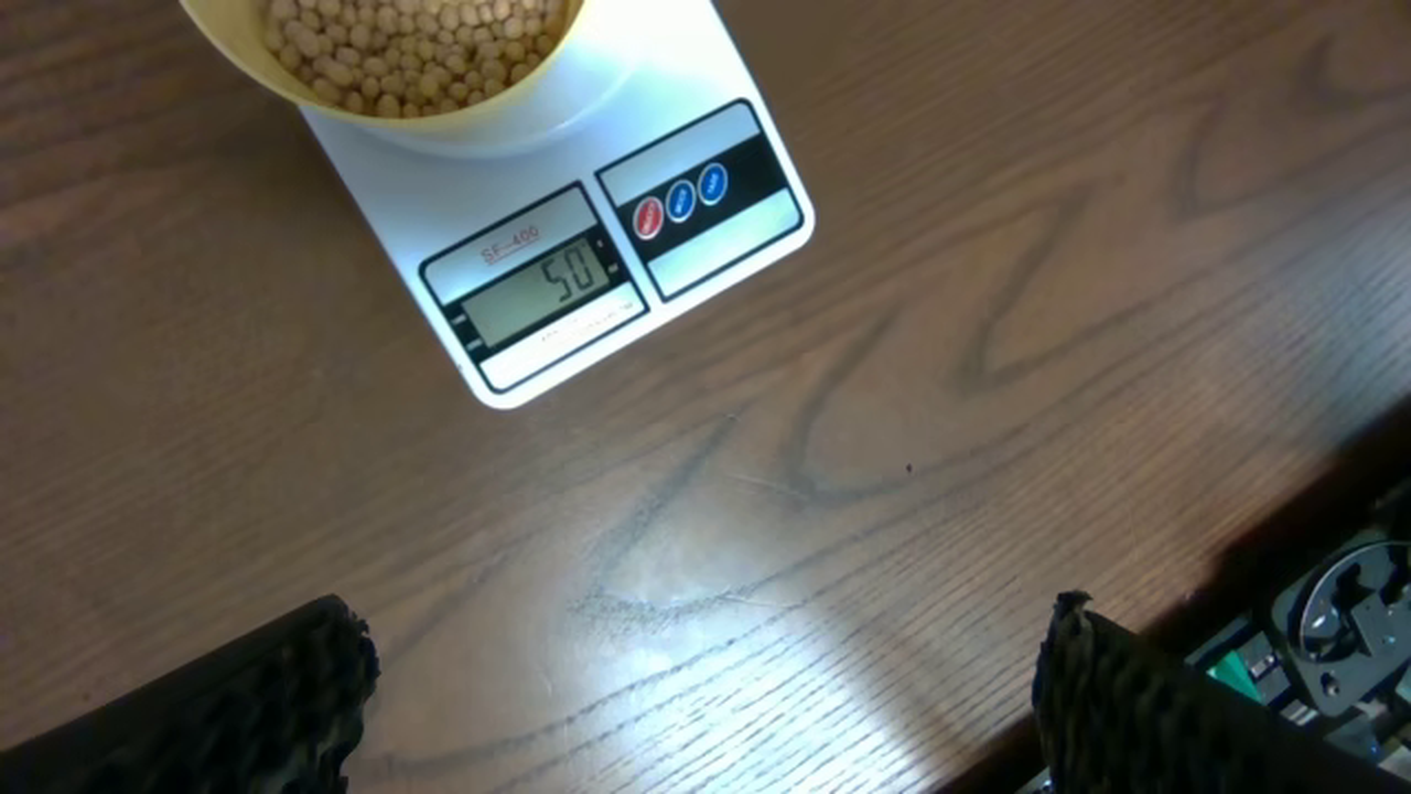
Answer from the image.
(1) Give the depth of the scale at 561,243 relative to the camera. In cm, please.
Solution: Depth: 26.7cm.
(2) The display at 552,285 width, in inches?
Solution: About 0.8in.
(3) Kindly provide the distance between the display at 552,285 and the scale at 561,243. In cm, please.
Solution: 1.6cm
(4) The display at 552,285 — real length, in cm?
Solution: I make the display at 552,285 about 5.1cm.
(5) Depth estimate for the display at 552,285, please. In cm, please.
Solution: The depth is 26.9cm.
